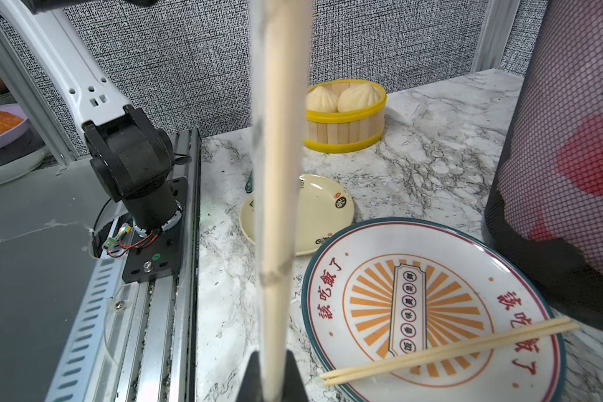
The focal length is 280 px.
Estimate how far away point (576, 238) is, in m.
0.217
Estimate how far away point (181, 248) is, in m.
0.372
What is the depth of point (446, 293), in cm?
26.8
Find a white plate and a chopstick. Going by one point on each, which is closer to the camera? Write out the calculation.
White plate: at (406, 287), depth ~ 28.0 cm
Chopstick: at (556, 325), depth ~ 21.3 cm
Comparison: 21.3 < 28.0
Closer to the camera: chopstick
